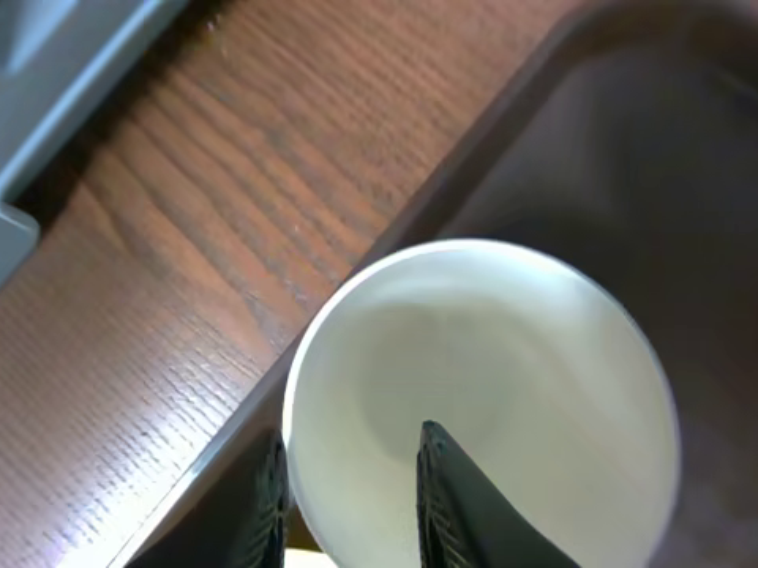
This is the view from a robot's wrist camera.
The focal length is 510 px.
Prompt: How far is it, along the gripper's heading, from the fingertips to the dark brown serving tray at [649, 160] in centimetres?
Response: 11.7

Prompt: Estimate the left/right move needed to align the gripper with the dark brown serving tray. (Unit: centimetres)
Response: 11.2 to the right

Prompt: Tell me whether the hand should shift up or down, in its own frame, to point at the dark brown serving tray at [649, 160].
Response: up

